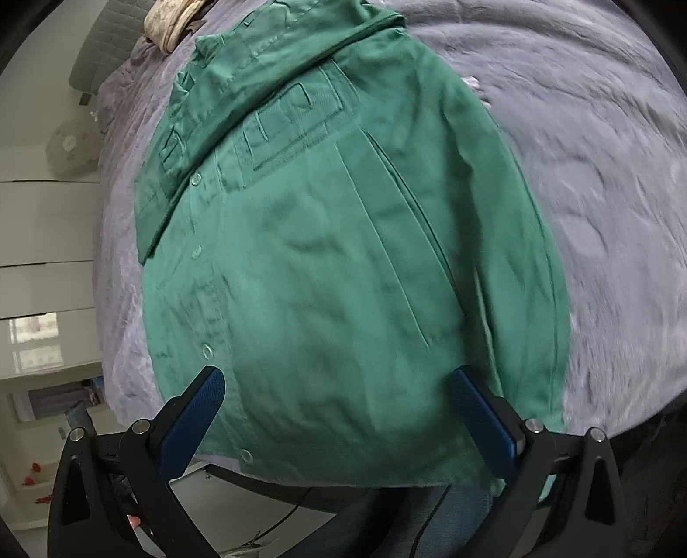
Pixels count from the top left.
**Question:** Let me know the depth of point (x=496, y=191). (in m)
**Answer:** 0.104 m

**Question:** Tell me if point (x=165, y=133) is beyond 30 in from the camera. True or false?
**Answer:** False

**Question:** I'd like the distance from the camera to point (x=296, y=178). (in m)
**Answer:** 0.186 m

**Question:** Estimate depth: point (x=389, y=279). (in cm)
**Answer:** 13.9 cm

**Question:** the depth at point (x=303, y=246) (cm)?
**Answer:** 17.2 cm

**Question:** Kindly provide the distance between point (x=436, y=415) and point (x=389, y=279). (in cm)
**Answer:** 7.5 cm

